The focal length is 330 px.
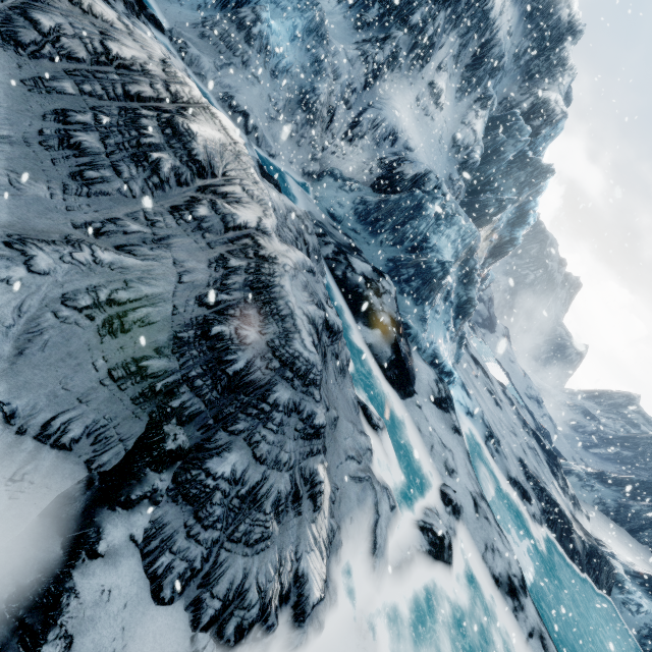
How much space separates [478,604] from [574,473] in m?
35.7

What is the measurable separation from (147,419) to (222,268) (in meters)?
2.27

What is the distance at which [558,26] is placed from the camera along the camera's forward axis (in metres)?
31.0

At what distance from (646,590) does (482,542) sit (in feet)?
85.8

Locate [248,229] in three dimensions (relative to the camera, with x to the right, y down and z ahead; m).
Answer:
(-1.32, -1.63, 5.51)

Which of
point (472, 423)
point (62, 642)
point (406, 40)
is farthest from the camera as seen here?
point (406, 40)

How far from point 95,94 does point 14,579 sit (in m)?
6.20

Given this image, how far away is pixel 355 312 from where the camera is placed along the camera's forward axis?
11.0m

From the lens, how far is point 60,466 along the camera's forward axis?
9.53 feet

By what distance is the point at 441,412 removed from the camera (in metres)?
11.8

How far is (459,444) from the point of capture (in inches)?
458

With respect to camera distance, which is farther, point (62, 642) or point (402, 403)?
point (402, 403)

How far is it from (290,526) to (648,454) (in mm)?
93510

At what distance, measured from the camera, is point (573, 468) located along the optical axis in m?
34.9

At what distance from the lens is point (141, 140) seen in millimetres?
4883

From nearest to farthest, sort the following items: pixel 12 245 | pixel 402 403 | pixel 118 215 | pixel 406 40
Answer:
1. pixel 12 245
2. pixel 118 215
3. pixel 402 403
4. pixel 406 40

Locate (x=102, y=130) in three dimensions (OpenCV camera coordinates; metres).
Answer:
(-3.26, -2.85, 4.76)

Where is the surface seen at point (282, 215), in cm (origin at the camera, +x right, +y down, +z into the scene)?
(-114, -291, 858)

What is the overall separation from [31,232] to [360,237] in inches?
543

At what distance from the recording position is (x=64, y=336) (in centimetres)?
325

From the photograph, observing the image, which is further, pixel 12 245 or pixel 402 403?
pixel 402 403

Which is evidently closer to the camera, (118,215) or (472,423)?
(118,215)

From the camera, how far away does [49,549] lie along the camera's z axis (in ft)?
8.57
